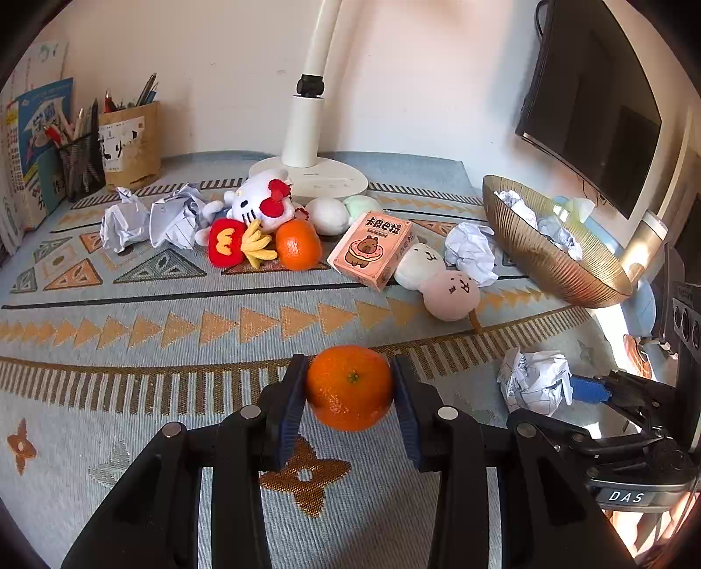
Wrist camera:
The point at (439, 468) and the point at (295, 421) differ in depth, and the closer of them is the point at (439, 468).
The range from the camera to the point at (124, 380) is 11 cm.
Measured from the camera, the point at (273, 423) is 7 cm away.
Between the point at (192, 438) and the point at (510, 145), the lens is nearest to the point at (192, 438).
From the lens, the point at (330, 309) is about 19 cm away.
